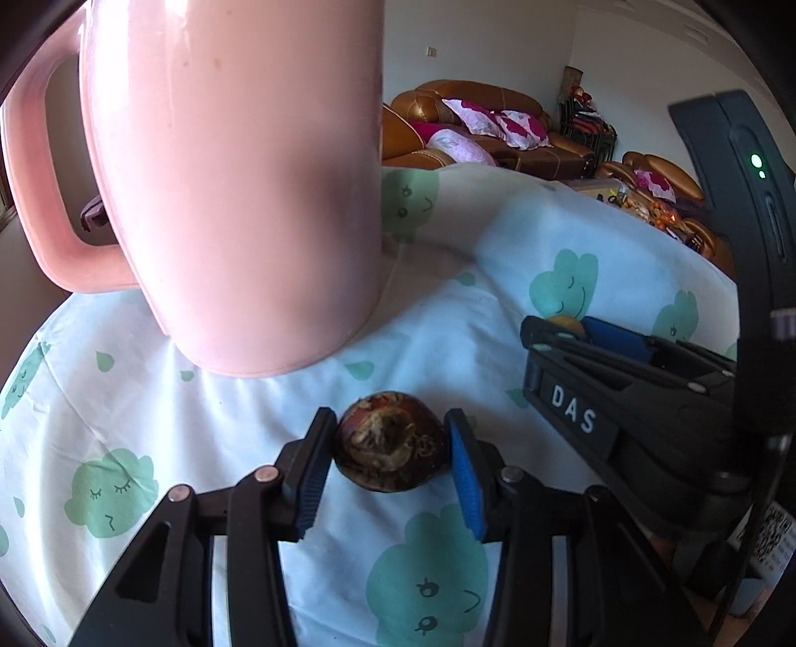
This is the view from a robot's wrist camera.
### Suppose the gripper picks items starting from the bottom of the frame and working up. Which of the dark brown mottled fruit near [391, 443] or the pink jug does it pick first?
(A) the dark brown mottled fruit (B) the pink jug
(A)

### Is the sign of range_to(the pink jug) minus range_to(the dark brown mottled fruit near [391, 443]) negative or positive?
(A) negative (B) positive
(A)

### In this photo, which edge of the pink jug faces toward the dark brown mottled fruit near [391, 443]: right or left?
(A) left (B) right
(B)

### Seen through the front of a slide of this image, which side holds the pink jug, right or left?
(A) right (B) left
(B)

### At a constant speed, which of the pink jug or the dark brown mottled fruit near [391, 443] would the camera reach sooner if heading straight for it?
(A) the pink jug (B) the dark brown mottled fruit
(A)

